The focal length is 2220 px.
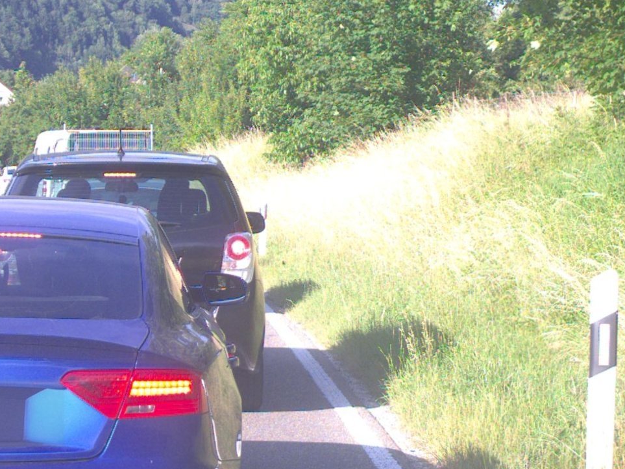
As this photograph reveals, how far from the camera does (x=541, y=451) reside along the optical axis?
10936 millimetres

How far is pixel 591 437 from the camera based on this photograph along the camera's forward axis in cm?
1122

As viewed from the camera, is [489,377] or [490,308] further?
[490,308]

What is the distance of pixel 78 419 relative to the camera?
6.58 m

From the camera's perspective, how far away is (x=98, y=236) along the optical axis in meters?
7.34

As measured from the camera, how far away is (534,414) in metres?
11.8

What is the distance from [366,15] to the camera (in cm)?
5668

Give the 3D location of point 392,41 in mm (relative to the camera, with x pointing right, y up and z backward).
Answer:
(2034, 4900, -56934)

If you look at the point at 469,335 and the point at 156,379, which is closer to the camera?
the point at 156,379

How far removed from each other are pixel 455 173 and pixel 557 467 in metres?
28.6

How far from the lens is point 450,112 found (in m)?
57.4

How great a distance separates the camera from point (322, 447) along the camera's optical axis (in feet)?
39.7

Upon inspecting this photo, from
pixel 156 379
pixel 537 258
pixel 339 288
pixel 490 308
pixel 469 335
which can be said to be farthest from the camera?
pixel 339 288

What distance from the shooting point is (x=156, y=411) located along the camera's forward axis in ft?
21.9

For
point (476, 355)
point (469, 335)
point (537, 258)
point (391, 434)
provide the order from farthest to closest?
point (537, 258)
point (469, 335)
point (476, 355)
point (391, 434)

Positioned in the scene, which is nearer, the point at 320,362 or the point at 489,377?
the point at 489,377

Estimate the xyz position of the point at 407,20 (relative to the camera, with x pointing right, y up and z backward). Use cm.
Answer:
(245, 547, -5744)

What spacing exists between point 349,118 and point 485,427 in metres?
47.1

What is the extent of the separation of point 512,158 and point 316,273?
11.2 meters

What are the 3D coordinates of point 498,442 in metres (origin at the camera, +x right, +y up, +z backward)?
(0.90, -1.01, -10.89)

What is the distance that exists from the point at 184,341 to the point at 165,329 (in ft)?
0.41

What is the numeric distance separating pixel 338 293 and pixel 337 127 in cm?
3441

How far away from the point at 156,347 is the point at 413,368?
27.9ft
